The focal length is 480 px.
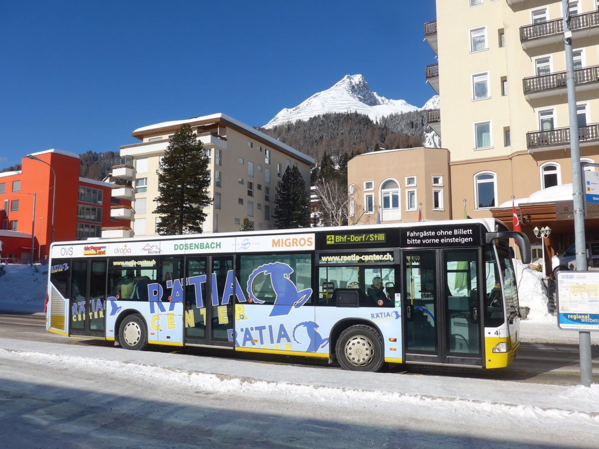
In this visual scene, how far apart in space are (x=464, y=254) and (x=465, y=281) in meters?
0.49

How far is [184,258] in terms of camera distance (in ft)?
38.2

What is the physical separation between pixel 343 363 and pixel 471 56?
97.9 feet

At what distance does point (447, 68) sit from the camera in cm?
3406

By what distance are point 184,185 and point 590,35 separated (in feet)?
98.4

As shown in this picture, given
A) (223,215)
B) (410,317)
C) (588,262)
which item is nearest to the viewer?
(410,317)

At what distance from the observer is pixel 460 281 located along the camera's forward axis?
8.83m

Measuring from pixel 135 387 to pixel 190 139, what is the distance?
34166 millimetres

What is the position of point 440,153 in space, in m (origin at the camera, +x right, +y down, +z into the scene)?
(9.63, -4.85, 32.91)

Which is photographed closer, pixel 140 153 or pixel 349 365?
pixel 349 365

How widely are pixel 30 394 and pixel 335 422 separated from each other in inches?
195

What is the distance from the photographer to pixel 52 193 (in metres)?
64.1

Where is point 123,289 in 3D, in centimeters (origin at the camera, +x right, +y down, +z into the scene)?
(-457, 167, 1248)

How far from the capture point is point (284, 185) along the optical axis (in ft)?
213

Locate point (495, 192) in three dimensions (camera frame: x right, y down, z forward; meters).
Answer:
(12.81, -2.07, 31.47)

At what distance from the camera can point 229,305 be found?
10.9m

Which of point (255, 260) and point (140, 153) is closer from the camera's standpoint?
point (255, 260)

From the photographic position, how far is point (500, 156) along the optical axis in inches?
1237

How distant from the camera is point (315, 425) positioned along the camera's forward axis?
596 cm

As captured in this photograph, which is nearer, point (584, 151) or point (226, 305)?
point (226, 305)

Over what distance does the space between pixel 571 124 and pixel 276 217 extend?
57.4 m

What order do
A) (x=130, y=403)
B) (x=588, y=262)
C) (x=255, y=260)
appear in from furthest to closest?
(x=588, y=262)
(x=255, y=260)
(x=130, y=403)

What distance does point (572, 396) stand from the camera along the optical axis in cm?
686
